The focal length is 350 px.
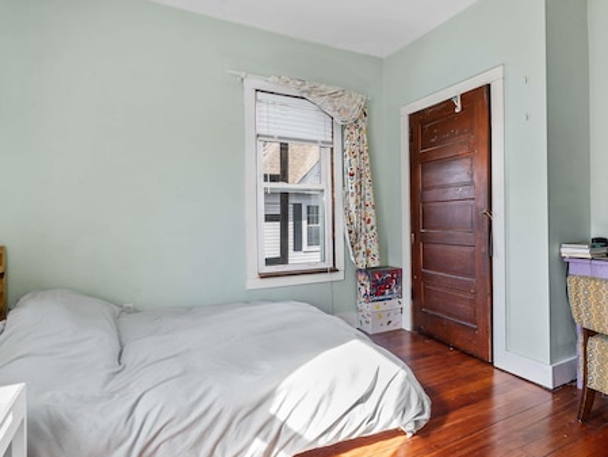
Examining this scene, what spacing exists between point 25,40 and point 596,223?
4155 millimetres

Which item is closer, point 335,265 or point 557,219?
point 557,219

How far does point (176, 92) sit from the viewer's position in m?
2.71

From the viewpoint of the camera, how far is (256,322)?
2225 mm

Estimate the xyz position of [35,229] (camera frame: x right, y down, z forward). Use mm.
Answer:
(-1796, 7, 2318)

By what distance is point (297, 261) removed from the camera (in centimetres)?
327

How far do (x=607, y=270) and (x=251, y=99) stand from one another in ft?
9.29

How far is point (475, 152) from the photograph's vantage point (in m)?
2.70

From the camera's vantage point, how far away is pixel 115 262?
2535 millimetres

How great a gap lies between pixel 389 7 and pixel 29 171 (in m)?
2.90

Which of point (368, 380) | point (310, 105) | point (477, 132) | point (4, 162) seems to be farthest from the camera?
point (310, 105)

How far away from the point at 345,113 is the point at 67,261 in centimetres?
259

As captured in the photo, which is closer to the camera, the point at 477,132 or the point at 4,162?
the point at 4,162

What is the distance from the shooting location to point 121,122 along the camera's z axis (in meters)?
2.54

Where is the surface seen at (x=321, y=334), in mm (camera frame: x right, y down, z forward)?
(99, 598, 1970)

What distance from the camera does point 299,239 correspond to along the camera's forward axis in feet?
10.8

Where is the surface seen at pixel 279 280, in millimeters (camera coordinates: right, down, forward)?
(-220, 460, 3114)

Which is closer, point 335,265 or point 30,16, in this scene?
point 30,16

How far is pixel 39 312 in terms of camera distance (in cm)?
172

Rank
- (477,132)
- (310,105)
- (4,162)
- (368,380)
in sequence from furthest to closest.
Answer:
(310,105), (477,132), (4,162), (368,380)

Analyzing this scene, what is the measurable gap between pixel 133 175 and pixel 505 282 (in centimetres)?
288

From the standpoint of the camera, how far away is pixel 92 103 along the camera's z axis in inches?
96.6

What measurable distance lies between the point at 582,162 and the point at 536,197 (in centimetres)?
51
